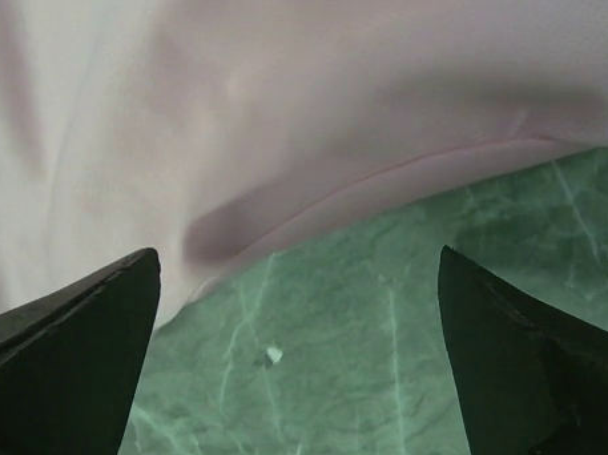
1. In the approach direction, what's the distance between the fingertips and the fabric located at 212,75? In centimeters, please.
4.2
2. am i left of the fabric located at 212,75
No
